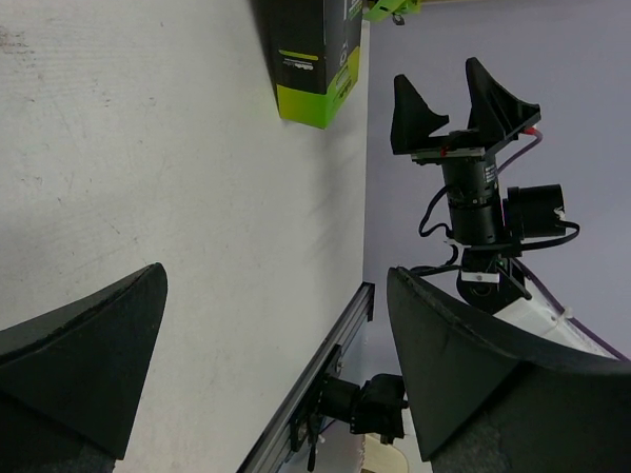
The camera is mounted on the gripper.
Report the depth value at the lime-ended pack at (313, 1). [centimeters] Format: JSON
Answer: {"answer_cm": 34.2}
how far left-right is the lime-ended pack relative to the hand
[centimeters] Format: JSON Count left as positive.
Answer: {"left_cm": -1.9}
